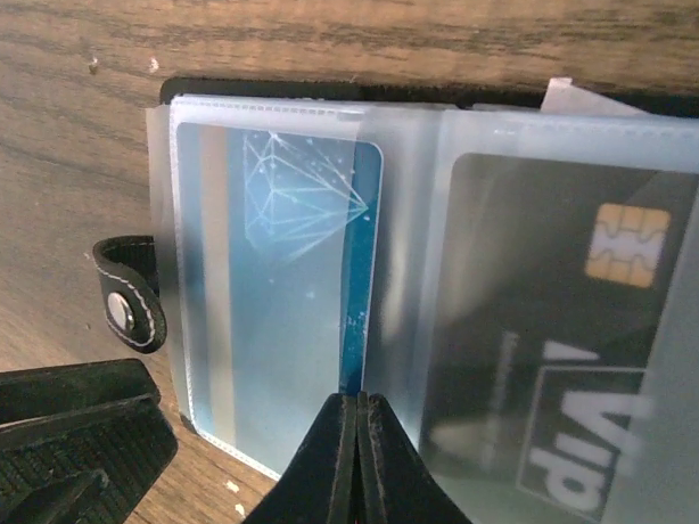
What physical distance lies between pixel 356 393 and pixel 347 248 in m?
0.031

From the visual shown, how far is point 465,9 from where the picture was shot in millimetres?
77

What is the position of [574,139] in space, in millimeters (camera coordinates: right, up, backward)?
(31, 17, -61)

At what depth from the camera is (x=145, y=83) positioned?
0.391ft

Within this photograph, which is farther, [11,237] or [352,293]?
[11,237]

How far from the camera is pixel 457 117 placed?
7.0 cm

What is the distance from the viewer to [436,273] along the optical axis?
0.077 m

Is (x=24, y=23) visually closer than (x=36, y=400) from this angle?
No

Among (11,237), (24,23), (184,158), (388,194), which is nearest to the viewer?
(388,194)

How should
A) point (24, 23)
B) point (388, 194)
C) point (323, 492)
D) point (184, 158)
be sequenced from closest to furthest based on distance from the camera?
point (323, 492) < point (388, 194) < point (184, 158) < point (24, 23)

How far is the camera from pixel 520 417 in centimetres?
7.6

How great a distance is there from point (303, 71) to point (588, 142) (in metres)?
0.060

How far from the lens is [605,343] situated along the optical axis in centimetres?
6.6

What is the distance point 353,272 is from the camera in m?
0.086

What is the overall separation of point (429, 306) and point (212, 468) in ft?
0.359

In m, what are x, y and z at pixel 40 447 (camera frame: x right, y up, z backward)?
(-0.057, -0.034, -0.082)

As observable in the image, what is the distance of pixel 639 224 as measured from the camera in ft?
0.197

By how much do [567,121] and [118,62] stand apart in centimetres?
11.8

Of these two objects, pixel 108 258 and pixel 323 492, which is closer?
pixel 323 492

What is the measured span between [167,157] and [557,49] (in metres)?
0.090

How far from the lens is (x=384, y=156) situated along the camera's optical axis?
0.077 metres

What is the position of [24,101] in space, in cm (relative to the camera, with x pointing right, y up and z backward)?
(-11.0, 5.4, -14.9)

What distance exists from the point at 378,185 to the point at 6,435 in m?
0.083
